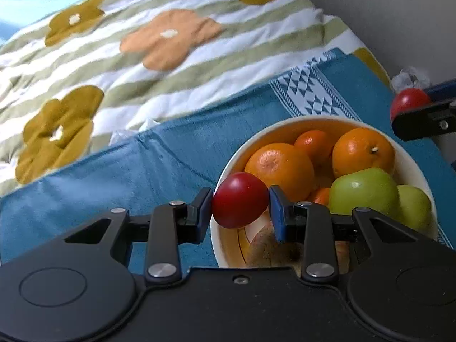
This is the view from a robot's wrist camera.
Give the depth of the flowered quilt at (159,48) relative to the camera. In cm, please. 68cm.
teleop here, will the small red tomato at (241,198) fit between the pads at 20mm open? No.
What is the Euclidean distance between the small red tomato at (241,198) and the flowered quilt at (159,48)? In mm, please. 644mm.
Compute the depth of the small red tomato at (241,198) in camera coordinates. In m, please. 0.14m.
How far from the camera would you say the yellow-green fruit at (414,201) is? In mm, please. 177mm.
